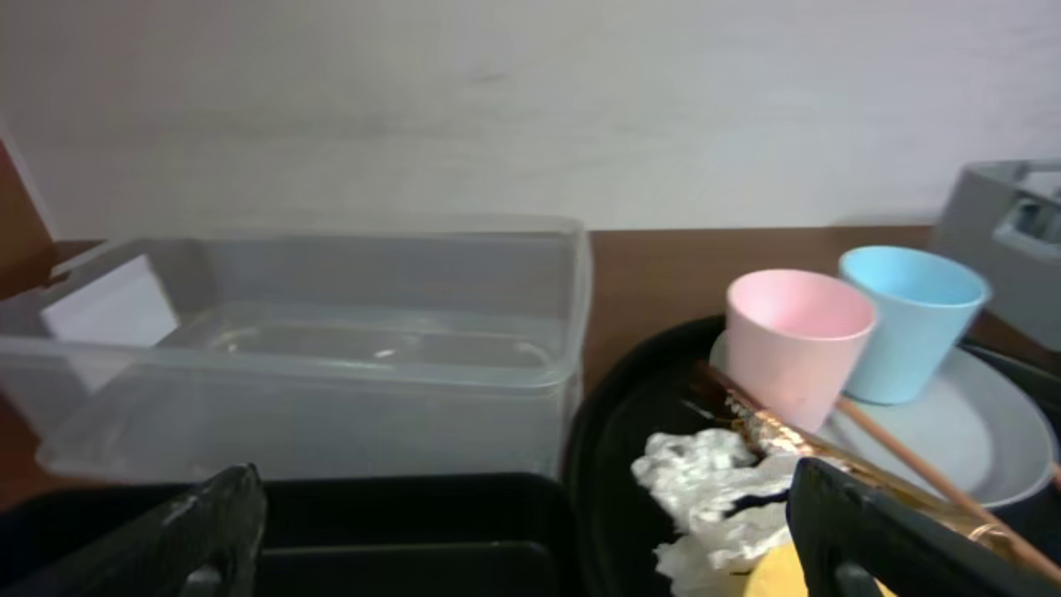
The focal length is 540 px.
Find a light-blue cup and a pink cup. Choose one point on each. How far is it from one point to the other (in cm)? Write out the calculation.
Light-blue cup: pixel (912, 339), depth: about 31.3 cm
Pink cup: pixel (801, 317), depth: about 32.9 cm
Difference in the image plane: about 6.0 cm
Depth difference = 32.9 - 31.3 = 1.6 cm
Distance = sqrt(difference in the image plane^2 + depth difference^2) = sqrt(6.0^2 + 1.6^2) = 6.2 cm
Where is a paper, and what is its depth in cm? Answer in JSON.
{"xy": [116, 314], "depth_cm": 35.5}
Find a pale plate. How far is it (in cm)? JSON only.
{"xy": [973, 425], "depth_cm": 33.2}
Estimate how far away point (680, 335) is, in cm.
40.3
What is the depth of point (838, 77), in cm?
54.7
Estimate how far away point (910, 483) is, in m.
0.268
